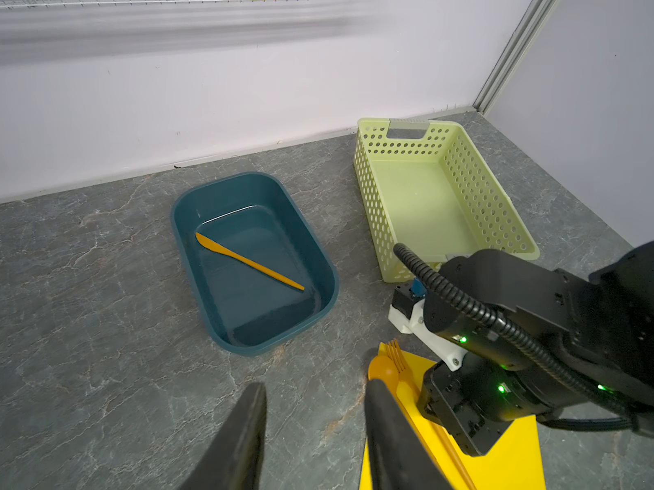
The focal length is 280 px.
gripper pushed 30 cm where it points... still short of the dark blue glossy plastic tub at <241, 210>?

yes

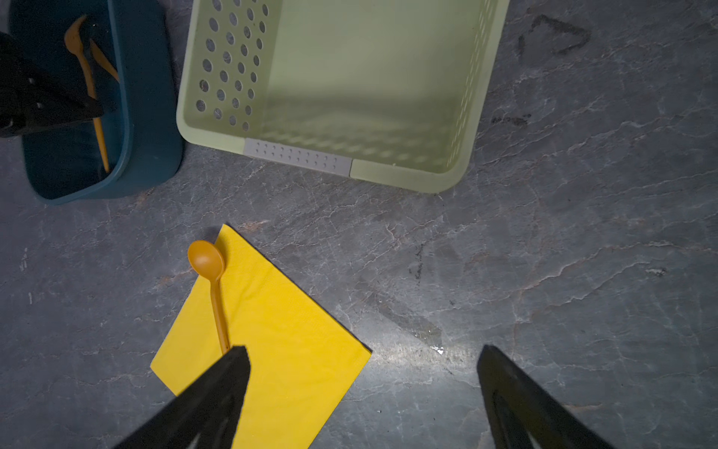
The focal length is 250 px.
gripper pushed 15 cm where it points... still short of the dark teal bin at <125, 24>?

yes

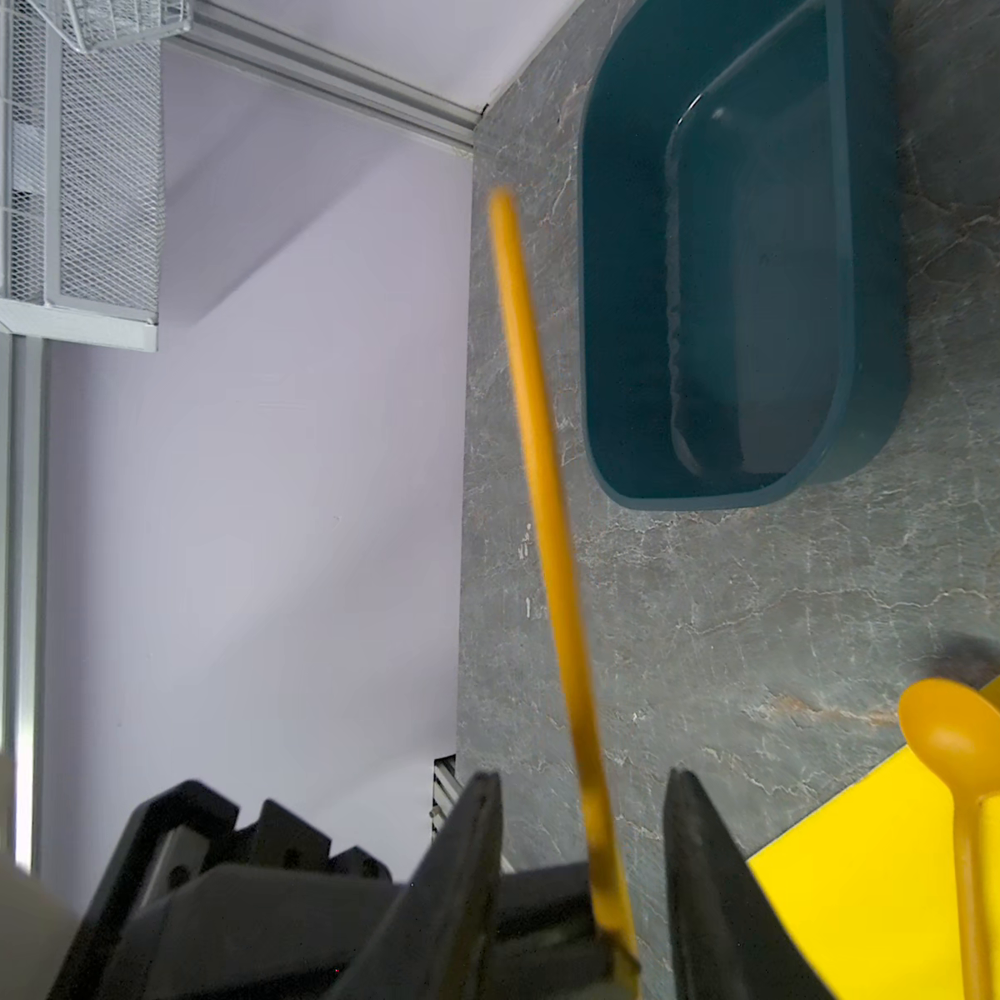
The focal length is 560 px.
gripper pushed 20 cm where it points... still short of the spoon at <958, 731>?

no

